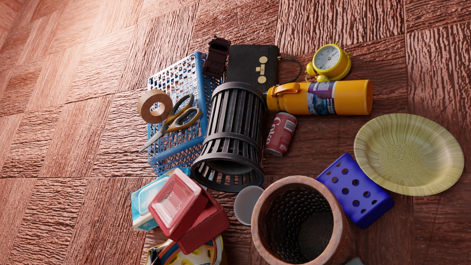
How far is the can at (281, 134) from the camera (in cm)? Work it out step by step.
Edges: (288, 113), (273, 154)
Actual size parallel to the image plane ≈ 10.5 cm
Size in the image = √((288 - 273)² + (154 - 113)²) = 44 px
Focal length ≈ 340 px
Depth = focal length · actual size / size in the image = 340 · 10.5 / 44 = 81.1 cm
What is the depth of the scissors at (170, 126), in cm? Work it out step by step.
Edges: (138, 152), (194, 97)
Actual size parallel to the image plane ≈ 21.3 cm
Size in the image = √((194 - 138)² + (152 - 97)²) = 78 px
Depth = focal length · actual size / size in the image = 340 · 21.3 / 78 = 92.8 cm
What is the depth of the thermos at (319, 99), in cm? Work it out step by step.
Edges: (266, 97), (372, 97)
Actual size parallel to the image plane ≈ 24.4 cm
Size in the image = 372 - 266 = 106 px
Depth = focal length · actual size / size in the image = 340 · 24.4 / 106 = 78.3 cm
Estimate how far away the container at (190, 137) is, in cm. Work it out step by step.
Edges: (189, 54), (189, 166)
Actual size parallel to the image plane ≈ 33.0 cm
Size in the image = 166 - 54 = 112 px
Depth = focal length · actual size / size in the image = 340 · 33.0 / 112 = 100.2 cm
